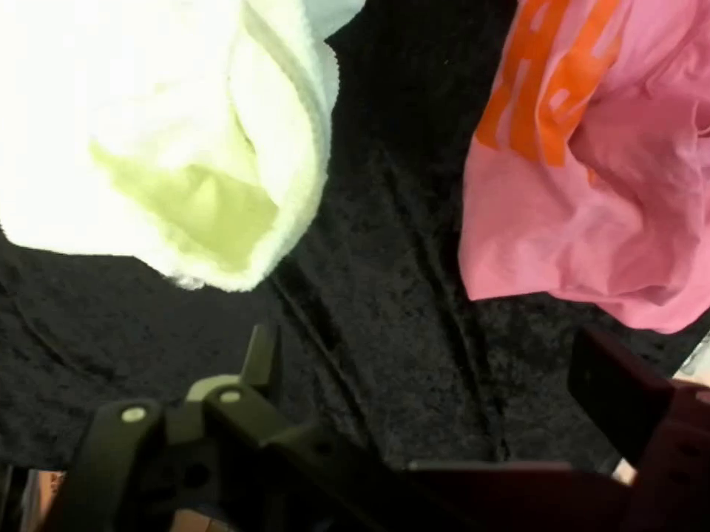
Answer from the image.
I'm trying to figure out if the surface at (x=677, y=404) or the surface at (x=506, y=183) is closer to the camera. Which?
=> the surface at (x=677, y=404)
I'm trying to figure out if the crumpled pink cloth near (x=634, y=199) or the surface at (x=114, y=500) is closer to the camera. Which?
=> the surface at (x=114, y=500)
I'm trying to figure out if the surface at (x=362, y=95) or the surface at (x=24, y=454) is closer to the camera. Which?
=> the surface at (x=362, y=95)
Between the crumpled pink cloth near (x=634, y=199) and the surface at (x=362, y=95), how far is it, in millimetres?
=> approximately 156 millimeters
